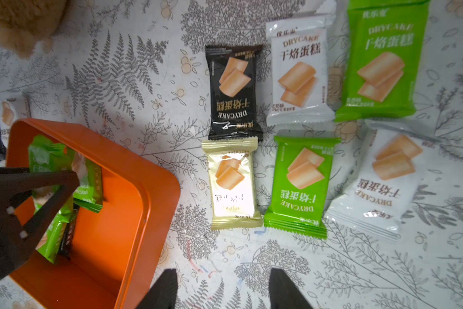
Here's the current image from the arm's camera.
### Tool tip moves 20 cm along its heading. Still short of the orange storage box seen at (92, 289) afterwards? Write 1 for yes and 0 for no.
0

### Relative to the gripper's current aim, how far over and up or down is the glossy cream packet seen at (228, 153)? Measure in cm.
Adjust 0.4 cm right and 2.2 cm up.

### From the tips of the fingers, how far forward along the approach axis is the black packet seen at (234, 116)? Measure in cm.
Roughly 11.4 cm ahead of the tips.

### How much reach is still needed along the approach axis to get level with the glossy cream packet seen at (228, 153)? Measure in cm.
Approx. 10.2 cm.

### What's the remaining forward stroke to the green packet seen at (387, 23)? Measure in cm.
Roughly 10.5 cm ahead of the tips.

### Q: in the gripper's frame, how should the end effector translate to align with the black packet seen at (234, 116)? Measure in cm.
Translate 0.9 cm right and 5.1 cm up.

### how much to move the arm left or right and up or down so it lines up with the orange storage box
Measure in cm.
17.7 cm left and 15.9 cm down, then it's aligned.

